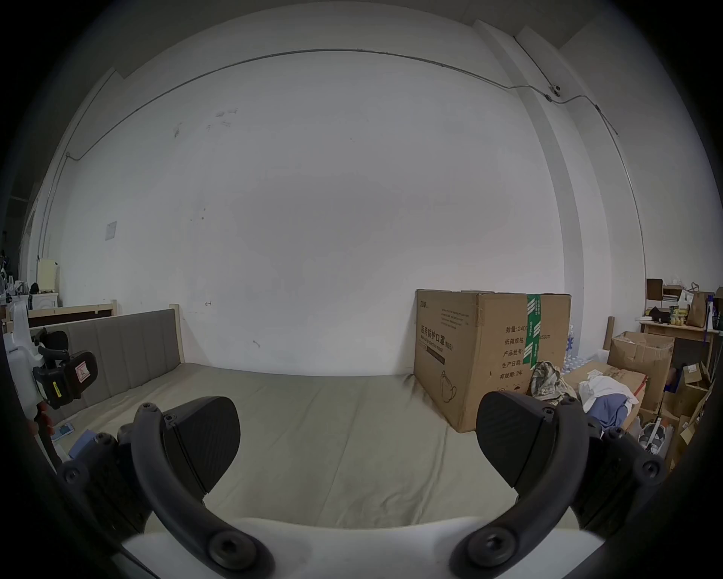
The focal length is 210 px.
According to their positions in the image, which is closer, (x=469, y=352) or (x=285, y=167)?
(x=469, y=352)

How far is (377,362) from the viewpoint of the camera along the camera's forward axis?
1.19 meters

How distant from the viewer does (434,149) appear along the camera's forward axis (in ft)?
3.90

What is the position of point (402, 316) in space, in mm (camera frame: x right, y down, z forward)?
(234, 147, 1199)

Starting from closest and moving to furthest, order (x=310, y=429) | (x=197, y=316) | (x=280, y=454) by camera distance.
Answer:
1. (x=280, y=454)
2. (x=310, y=429)
3. (x=197, y=316)

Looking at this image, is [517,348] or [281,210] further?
[281,210]

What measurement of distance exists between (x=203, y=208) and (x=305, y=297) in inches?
36.75

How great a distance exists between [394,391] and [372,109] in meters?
1.78

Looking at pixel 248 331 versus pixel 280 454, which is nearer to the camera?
pixel 280 454

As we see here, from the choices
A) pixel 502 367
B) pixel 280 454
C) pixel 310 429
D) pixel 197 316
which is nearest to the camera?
pixel 280 454

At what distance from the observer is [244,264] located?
112.4cm

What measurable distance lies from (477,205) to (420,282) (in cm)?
67.0

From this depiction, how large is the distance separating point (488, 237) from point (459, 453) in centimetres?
124.7

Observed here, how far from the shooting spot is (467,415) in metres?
0.60

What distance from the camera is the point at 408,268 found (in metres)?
1.20

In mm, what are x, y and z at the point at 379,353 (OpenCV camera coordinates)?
(99, 363, 1193)

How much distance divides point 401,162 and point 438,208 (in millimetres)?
368

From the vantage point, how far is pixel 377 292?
3.888 feet

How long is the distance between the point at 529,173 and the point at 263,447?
2.38 meters

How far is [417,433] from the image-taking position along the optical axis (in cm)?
62.4

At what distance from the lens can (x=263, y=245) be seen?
1131mm

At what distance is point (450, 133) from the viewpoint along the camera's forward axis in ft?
3.92

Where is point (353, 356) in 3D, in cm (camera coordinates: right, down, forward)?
(-5.0, 37.6, 118.0)
